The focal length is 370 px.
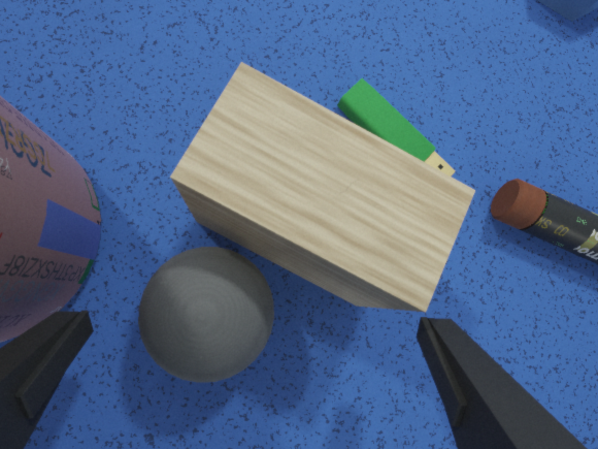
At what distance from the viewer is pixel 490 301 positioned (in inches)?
5.88

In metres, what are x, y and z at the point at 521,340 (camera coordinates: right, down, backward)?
(0.088, 0.046, -0.148)

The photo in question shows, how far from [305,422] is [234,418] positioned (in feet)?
0.082

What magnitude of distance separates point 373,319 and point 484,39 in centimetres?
13.5

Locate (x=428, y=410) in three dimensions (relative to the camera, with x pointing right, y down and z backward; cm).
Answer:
(4.8, 6.8, -13.7)

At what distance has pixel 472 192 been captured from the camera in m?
0.096

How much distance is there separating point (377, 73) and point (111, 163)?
113 mm

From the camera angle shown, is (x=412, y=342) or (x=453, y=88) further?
(x=453, y=88)

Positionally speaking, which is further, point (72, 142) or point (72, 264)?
point (72, 142)

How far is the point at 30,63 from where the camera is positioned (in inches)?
5.45

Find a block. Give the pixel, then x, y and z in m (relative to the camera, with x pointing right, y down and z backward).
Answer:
(321, 195), at (0.005, -0.007, -0.090)

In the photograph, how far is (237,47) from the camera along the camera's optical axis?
0.153 m

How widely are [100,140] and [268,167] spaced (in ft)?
0.274

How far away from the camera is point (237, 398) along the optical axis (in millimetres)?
128

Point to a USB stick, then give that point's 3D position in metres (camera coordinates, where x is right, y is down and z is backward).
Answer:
[389, 124], at (0.035, -0.039, -0.148)

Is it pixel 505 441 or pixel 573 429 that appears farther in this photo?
pixel 573 429

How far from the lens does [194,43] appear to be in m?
0.150

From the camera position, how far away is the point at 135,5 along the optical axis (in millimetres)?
149

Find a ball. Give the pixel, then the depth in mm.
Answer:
(206, 314), 94 mm

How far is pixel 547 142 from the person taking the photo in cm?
16.7
